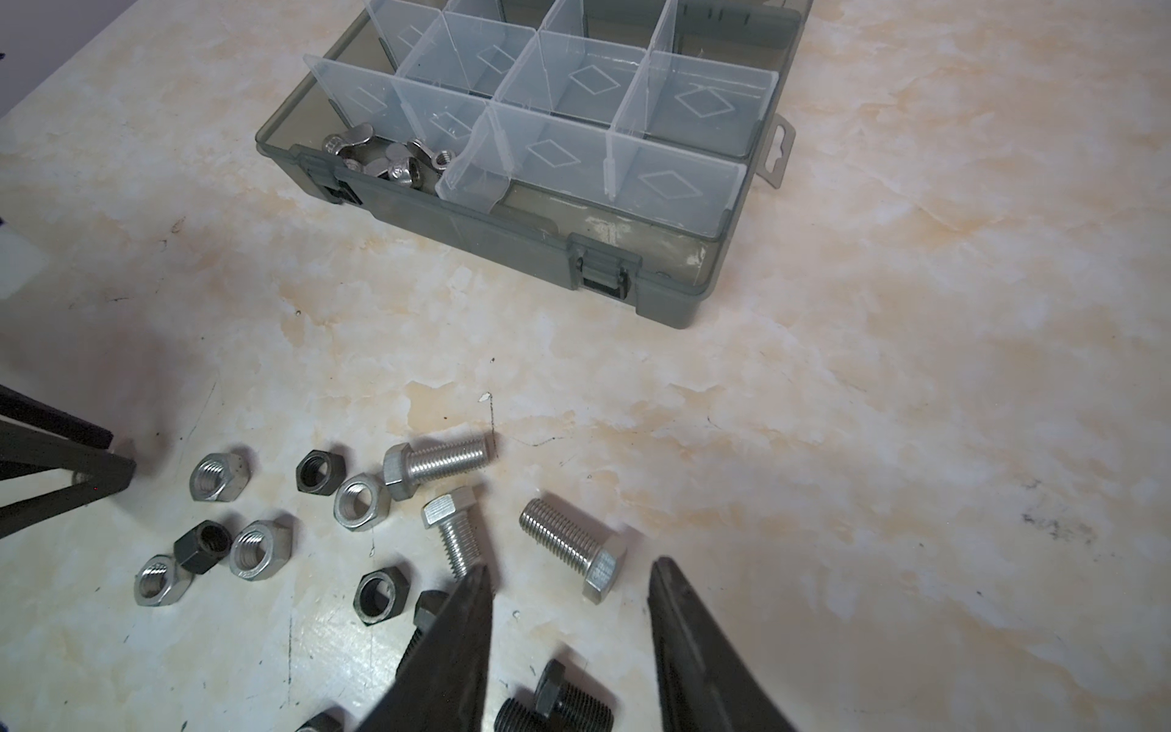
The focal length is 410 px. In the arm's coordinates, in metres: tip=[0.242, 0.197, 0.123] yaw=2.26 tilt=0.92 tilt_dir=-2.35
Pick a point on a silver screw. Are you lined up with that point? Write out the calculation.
Silver screw: at (595, 557)
Spot straight below the gripper: (594, 570)
Offset right in the image ~ 0.000 m
Offset up in the image ~ 0.005 m
Image right, in the arm's axes = (cos(yaw), sin(yaw)) = (cos(2.26), sin(2.26)) = (-0.636, 0.772)
Image up, in the arm's axes = (-sin(yaw), cos(yaw)) = (-0.772, -0.636)
Move = offset right * image right + offset up * image up = 0.000 * (-0.636, 0.772) + 0.005 * (-0.772, -0.636) = (-0.004, -0.003) m
Goal = tip + move = (0.242, 0.197) + (-0.004, -0.003) = (0.238, 0.194) m
Distance to move = sqrt((-0.004)**2 + (-0.003)**2) = 0.005 m
Lined up (within 0.02 m)? 0.005 < 0.02, so yes
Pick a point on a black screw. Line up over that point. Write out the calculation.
Black screw: at (563, 699)
Spot straight below the gripper: (594, 570)
Offset right in the image ~ -0.016 m
Offset up in the image ~ -0.044 m
Image right, in the arm's axes = (cos(yaw), sin(yaw)) = (cos(2.26), sin(2.26)) = (-0.636, 0.772)
Image up, in the arm's axes = (-sin(yaw), cos(yaw)) = (-0.772, -0.636)
Move = offset right * image right + offset up * image up = -0.016 * (-0.636, 0.772) + (-0.044) * (-0.772, -0.636) = (0.044, 0.016) m
Goal = tip + move = (0.242, 0.197) + (0.044, 0.016) = (0.286, 0.213) m
Distance to move = sqrt(0.044**2 + 0.016**2) = 0.047 m
Lined up to begin with (within 0.02 m)? 0.047 >= 0.02, so no
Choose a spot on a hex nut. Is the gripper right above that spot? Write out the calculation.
Hex nut: at (205, 545)
Spot straight below the gripper: (594, 570)
Offset right in the image ~ -0.196 m
Offset up in the image ~ 0.012 m
Image right, in the arm's axes = (cos(yaw), sin(yaw)) = (cos(2.26), sin(2.26)) = (-0.636, 0.772)
Image up, in the arm's axes = (-sin(yaw), cos(yaw)) = (-0.772, -0.636)
Move = offset right * image right + offset up * image up = -0.196 * (-0.636, 0.772) + 0.012 * (-0.772, -0.636) = (0.115, -0.159) m
Goal = tip + move = (0.242, 0.197) + (0.115, -0.159) = (0.357, 0.038) m
Distance to move = sqrt(0.115**2 + (-0.159)**2) = 0.196 m
Lined up (within 0.02 m)? 0.196 >= 0.02, so no
